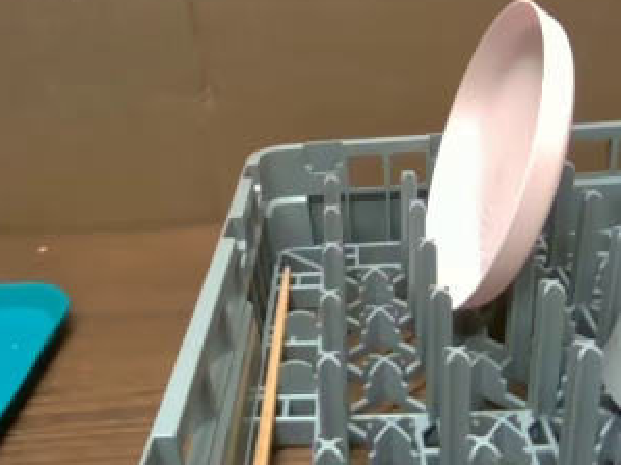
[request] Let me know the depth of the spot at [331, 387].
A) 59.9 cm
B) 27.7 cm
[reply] B
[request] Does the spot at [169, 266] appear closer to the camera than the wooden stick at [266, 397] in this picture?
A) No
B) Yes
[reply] A
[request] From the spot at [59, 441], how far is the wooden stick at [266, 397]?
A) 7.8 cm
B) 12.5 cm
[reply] B
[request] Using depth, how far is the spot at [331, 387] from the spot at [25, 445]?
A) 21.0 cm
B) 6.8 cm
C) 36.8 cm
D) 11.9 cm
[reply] A
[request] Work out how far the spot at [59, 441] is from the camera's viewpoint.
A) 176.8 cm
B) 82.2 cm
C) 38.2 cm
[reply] C
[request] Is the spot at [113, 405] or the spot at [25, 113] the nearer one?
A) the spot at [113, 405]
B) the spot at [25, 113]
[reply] A
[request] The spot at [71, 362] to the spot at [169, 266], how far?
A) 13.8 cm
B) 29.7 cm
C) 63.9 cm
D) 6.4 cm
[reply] A
